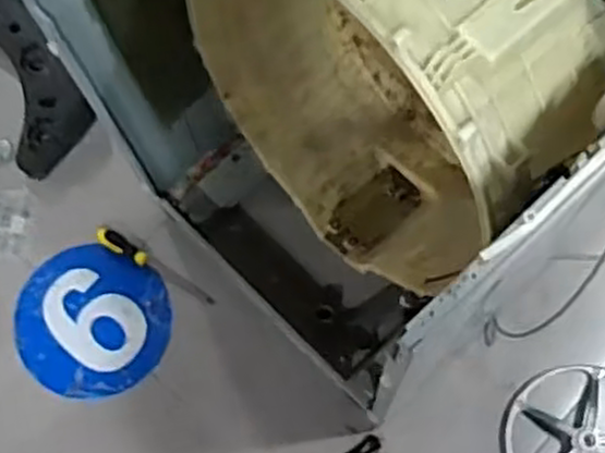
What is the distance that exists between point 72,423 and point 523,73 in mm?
982

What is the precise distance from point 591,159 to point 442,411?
77.0cm

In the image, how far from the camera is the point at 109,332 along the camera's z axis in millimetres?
1483

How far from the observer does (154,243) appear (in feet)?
4.984

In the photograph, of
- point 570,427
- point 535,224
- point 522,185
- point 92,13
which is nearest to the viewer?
point 535,224

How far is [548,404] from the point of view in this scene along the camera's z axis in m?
1.377

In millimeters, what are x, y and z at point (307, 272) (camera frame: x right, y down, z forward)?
(11, 87, 1493)

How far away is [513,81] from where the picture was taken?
34.11 inches

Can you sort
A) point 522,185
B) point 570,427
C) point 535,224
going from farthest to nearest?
1. point 570,427
2. point 522,185
3. point 535,224

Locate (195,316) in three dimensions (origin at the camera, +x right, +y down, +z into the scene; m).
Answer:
(-0.190, 0.164, 1.469)

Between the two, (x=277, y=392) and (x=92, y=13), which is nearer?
(x=92, y=13)

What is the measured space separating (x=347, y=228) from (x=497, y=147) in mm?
485

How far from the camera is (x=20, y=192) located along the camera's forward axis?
1.574 m

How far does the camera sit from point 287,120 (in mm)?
1297

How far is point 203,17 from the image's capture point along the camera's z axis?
3.890 ft

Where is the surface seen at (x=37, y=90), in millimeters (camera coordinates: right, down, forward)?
(-488, -244, 1583)

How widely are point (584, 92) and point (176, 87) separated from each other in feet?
2.092

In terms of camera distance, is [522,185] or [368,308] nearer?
[522,185]

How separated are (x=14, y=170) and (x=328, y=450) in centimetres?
79.1

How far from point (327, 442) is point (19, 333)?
1.936 feet

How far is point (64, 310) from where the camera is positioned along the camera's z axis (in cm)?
150.6

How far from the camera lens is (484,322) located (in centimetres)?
141.2
